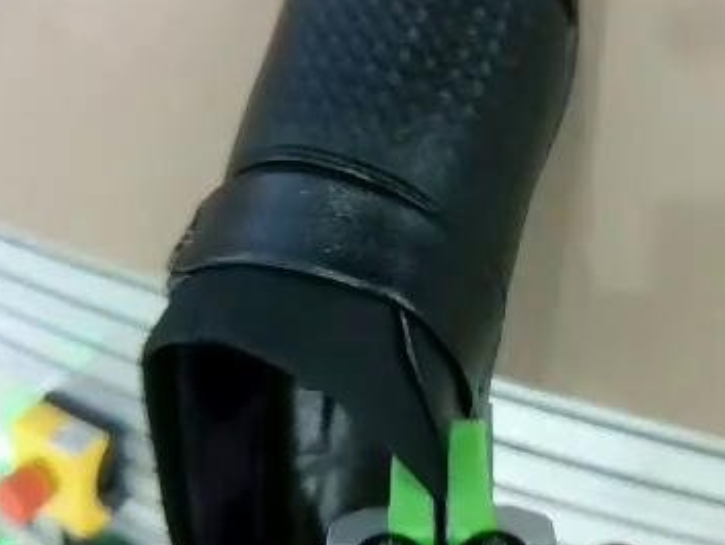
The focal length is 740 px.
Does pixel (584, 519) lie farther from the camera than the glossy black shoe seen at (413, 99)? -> yes
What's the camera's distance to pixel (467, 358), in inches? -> Its depth is about 5 inches.
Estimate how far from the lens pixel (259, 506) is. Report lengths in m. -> It's about 0.16 meters away.
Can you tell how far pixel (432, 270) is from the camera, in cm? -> The camera is 14 centimeters from pixel (432, 270).
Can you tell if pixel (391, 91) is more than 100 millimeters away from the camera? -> yes
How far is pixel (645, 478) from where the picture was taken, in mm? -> I'd say 397 millimeters.
